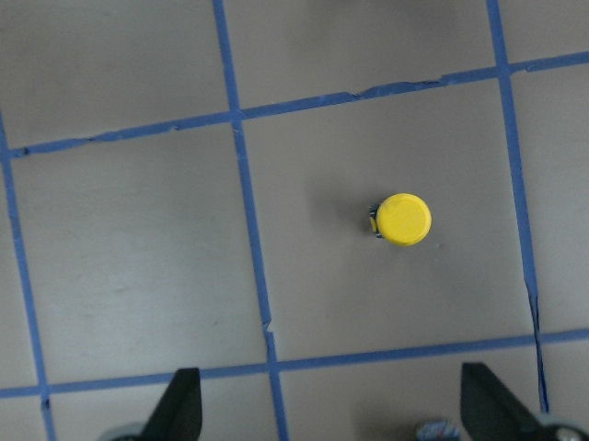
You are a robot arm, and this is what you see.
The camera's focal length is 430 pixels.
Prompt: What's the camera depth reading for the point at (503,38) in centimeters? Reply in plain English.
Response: Its depth is about 36.5 cm.

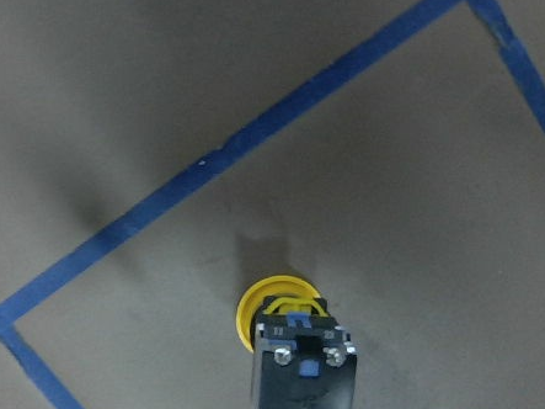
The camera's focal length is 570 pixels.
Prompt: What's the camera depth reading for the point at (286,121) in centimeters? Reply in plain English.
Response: Its depth is about 23.7 cm.

